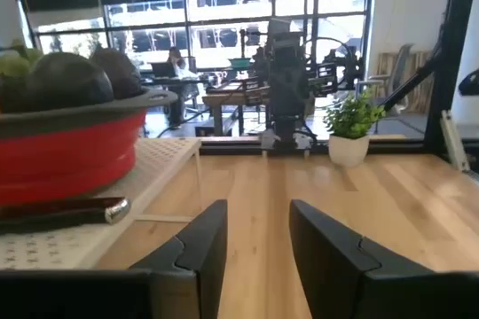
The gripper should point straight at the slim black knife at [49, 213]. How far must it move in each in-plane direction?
Needs 145 mm left and 49 mm down to point at the slim black knife at [49, 213].
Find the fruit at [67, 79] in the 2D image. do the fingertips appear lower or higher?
In the 2D image, the fingertips appear lower than the fruit at [67, 79].
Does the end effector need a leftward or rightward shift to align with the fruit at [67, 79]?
Left, judging by the image.
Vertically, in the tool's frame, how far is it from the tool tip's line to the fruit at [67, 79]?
About 42 mm up.
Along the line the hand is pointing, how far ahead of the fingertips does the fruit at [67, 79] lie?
Close to 110 mm.
